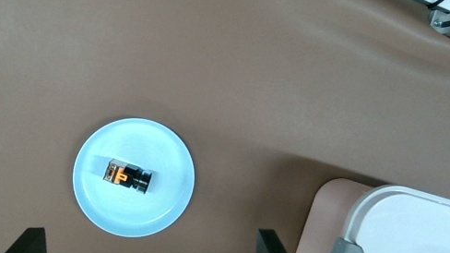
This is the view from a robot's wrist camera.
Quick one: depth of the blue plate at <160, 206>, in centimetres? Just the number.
57.0
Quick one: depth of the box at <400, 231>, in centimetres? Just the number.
45.1
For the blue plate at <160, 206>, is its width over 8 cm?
Yes.
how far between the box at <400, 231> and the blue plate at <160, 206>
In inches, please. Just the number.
13.1
